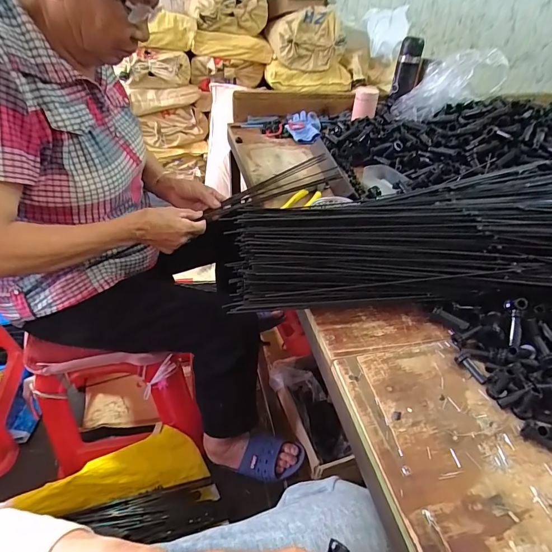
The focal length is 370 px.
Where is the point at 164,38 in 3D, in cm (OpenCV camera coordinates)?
(-59.5, -126.9, 197.8)

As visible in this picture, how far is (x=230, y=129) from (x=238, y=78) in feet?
4.55

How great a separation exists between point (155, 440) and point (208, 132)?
1.80 metres

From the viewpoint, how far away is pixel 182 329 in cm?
68.8

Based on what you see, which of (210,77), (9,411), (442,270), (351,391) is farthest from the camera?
(210,77)

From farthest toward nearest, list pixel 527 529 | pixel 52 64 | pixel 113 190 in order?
pixel 113 190 → pixel 52 64 → pixel 527 529

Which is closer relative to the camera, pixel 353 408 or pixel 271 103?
pixel 353 408

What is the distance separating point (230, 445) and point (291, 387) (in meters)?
0.22

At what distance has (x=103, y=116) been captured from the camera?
65.5 cm

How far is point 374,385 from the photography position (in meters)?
0.40

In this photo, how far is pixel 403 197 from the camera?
0.56 meters

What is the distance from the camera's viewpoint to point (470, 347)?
44.7 centimetres

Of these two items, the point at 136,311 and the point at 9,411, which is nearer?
the point at 136,311

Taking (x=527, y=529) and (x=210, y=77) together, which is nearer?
(x=527, y=529)

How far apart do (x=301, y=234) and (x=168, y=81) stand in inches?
77.29

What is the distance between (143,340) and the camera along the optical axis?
0.71 metres

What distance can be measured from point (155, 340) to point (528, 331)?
23.44 inches

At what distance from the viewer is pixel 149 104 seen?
2.05 metres

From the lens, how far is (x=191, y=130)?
2193 mm

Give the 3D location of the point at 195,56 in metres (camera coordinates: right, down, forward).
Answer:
(-0.454, -1.240, 2.090)

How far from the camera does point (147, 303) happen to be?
689mm

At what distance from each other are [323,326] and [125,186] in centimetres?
46.3

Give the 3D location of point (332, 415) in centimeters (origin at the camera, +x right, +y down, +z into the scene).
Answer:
(14.8, 36.4, 96.2)
